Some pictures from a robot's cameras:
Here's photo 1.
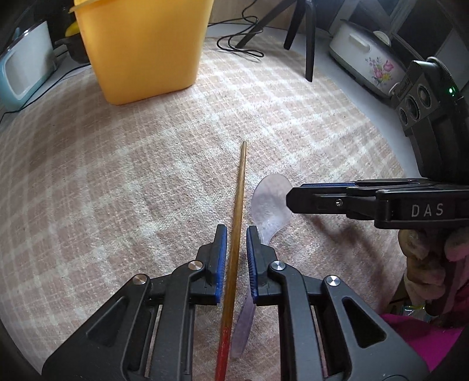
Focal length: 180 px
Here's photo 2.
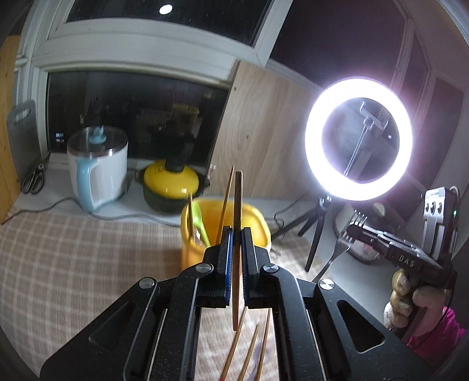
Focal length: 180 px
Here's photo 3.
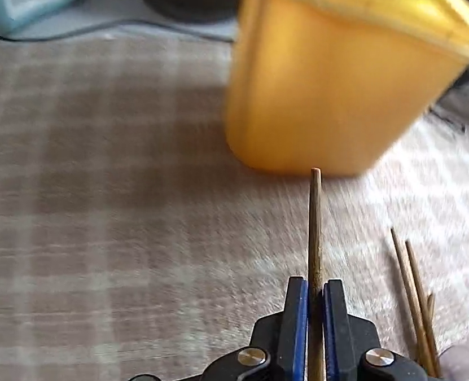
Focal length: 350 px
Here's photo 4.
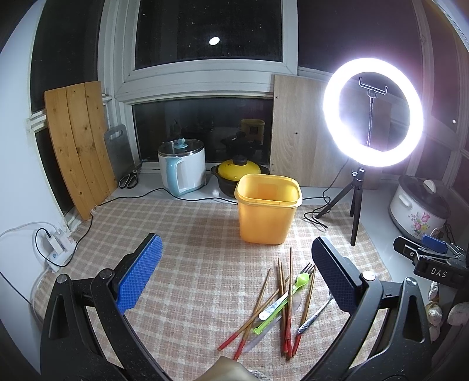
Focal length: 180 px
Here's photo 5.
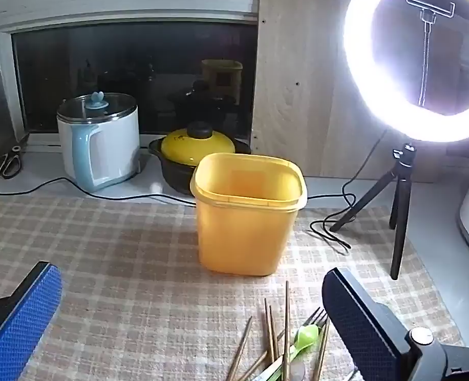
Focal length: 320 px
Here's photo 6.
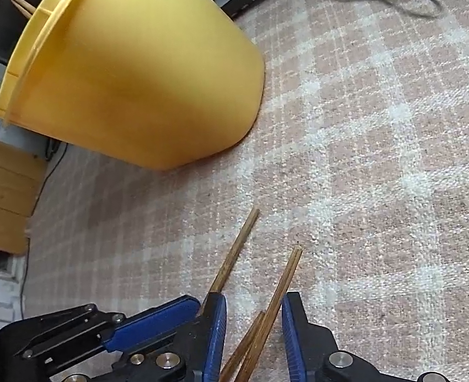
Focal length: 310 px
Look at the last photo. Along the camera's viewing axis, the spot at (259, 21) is 24 cm out.
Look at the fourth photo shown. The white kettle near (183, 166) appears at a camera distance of 56 cm.
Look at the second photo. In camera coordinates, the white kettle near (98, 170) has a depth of 31 cm.
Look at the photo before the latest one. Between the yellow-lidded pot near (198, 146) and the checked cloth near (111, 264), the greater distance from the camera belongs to the yellow-lidded pot.
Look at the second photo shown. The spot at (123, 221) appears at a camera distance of 37 cm.
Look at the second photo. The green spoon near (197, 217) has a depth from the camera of 31 cm.
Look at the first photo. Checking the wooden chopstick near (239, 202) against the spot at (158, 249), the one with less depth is the spot at (158, 249).
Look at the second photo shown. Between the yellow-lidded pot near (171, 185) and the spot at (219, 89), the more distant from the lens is the spot at (219, 89).
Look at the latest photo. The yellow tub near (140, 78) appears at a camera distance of 14 cm.
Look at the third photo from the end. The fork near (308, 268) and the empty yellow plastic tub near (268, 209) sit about 17 cm from each other.
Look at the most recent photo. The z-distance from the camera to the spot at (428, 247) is 10 cm.
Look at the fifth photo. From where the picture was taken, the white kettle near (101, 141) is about 54 cm away.
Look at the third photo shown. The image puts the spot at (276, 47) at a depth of 15 cm.
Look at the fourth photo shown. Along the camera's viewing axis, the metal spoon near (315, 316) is 26 cm out.
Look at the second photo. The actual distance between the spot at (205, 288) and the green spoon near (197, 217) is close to 25 cm.
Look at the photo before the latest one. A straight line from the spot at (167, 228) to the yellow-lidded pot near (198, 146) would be 16 cm long.
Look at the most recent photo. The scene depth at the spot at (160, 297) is 20 cm.
